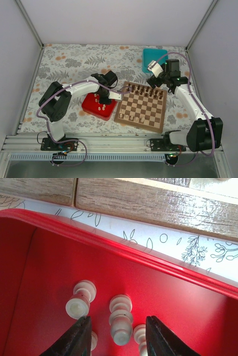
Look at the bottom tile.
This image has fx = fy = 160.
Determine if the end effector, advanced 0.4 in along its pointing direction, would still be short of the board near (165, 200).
Yes

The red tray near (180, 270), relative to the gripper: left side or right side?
Right

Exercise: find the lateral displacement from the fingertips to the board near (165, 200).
1.0 in to the right

